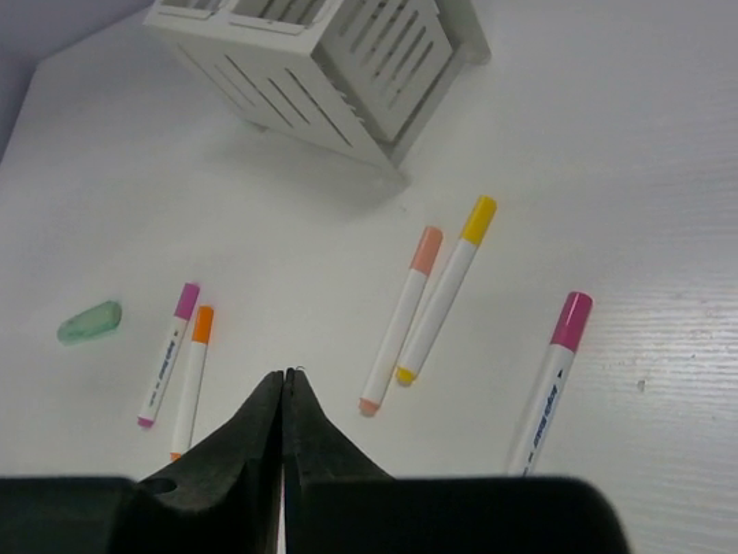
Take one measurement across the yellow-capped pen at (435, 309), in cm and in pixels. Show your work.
Actual span: about 12.3 cm
Opposite edges: (401, 382), (489, 197)
Apparent span = sqrt((489 - 401)^2 + (382 - 197)^2) = 205 px
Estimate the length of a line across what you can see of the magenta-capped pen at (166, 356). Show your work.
Actual span: about 12.0 cm
Opposite edges: (142, 425), (192, 285)
Apparent span = sqrt((192 - 142)^2 + (425 - 285)^2) = 149 px
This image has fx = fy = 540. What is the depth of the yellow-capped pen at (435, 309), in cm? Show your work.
Depth = focal length * actual span / apparent span = 540 * 12.3 / 205 = 32.4 cm
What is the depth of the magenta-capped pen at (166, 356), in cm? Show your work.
Depth = focal length * actual span / apparent span = 540 * 12.0 / 149 = 43.5 cm
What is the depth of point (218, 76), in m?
0.399
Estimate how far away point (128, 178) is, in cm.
57.3
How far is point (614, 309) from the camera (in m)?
0.270
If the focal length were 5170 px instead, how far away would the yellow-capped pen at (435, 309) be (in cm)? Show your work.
Depth = focal length * actual span / apparent span = 5170 * 12.3 / 205 = 310.2 cm
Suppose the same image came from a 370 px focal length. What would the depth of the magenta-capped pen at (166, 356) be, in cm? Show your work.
Depth = focal length * actual span / apparent span = 370 * 12.0 / 149 = 29.8 cm
